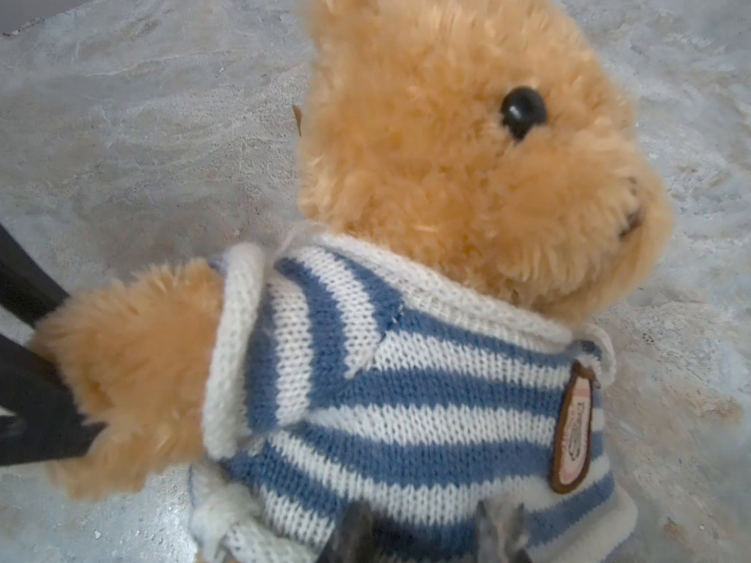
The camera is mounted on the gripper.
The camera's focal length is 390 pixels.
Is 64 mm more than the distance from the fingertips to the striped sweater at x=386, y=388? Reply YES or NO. YES
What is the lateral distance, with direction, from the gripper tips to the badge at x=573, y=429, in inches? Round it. 2 right
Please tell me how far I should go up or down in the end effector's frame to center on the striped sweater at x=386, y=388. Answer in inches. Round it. 1 up
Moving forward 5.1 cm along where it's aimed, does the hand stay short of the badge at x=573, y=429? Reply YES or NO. NO
